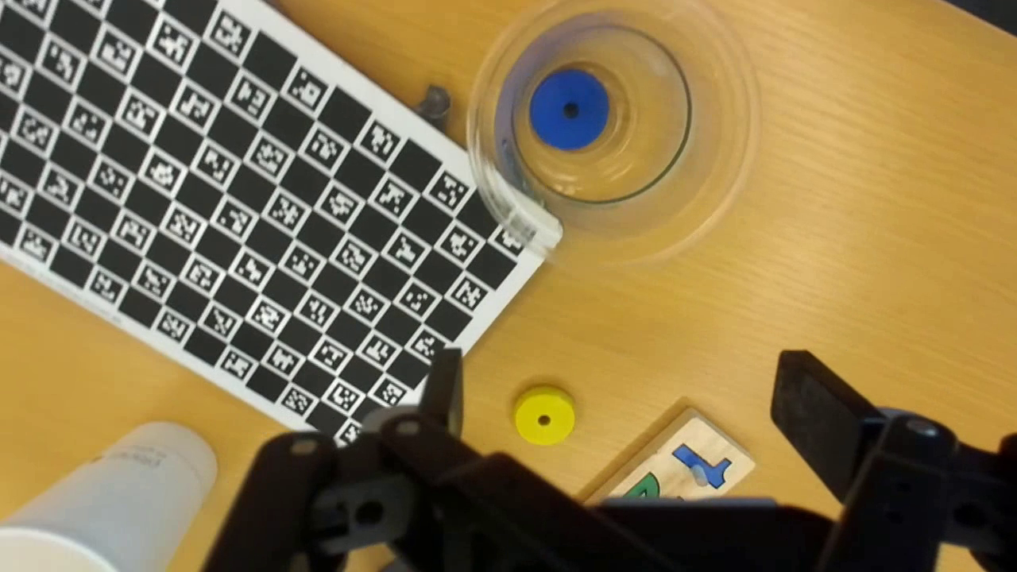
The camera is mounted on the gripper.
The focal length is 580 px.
[INFO] the round yellow block @ 545,411/the round blue block @ 570,106 farther from lens: The round yellow block.
[INFO] the round blue block @ 570,106 width estimate: 3.8 centimetres.
[INFO] the wooden numbered peg board z distance from camera: 34.4 centimetres.
